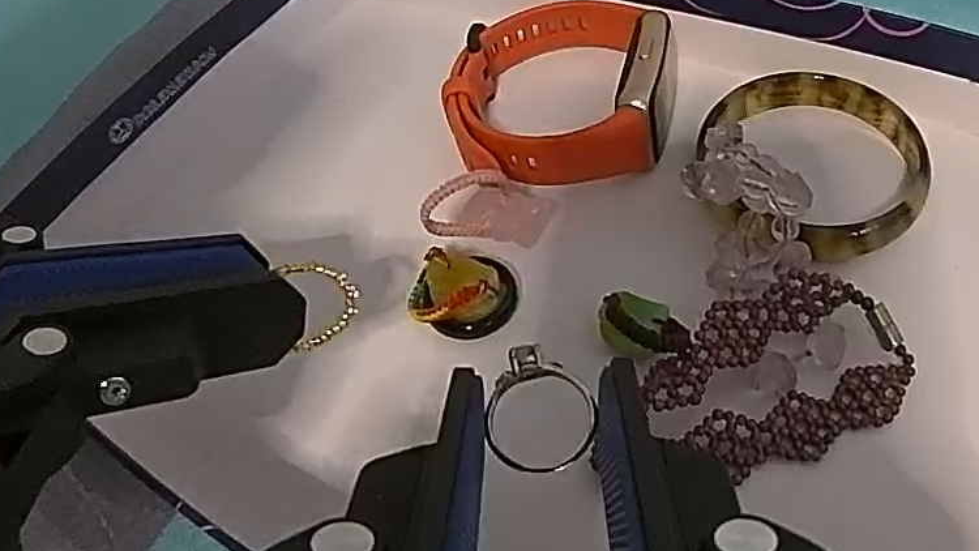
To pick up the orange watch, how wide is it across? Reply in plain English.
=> It measures about 2.4 inches.
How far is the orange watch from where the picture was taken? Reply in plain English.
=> It's roughly 7.7 inches from the lens.
